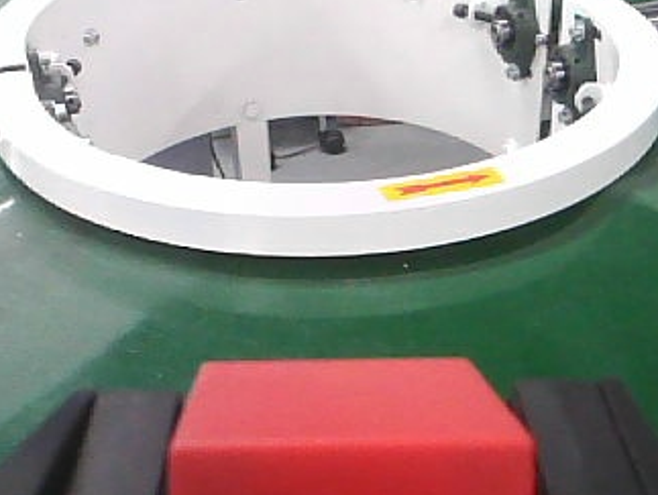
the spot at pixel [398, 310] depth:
60.4 cm
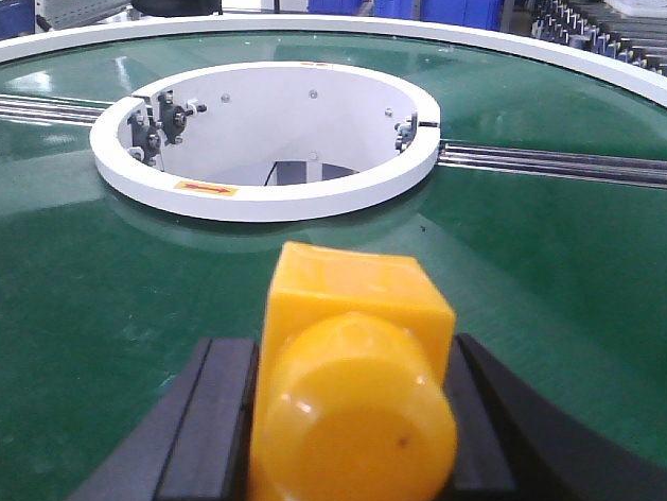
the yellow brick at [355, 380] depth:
8.4 cm
